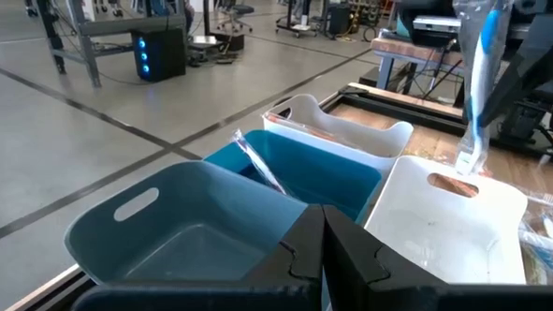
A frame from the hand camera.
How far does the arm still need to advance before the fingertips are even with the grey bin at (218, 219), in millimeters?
About 203 mm.

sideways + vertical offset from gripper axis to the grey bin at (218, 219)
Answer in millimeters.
Left: 95 mm / down: 111 mm.

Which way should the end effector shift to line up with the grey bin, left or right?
Left.

